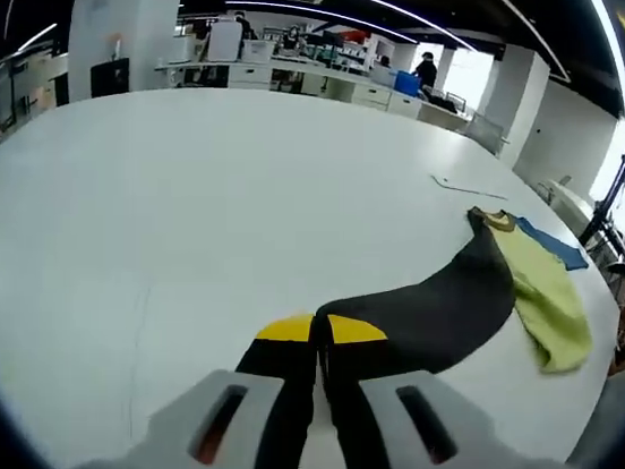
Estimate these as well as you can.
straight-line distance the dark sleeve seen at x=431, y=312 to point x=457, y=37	6618 mm.
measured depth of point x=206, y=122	448 mm.
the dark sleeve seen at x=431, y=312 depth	197 mm.
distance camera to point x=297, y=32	4167 mm.
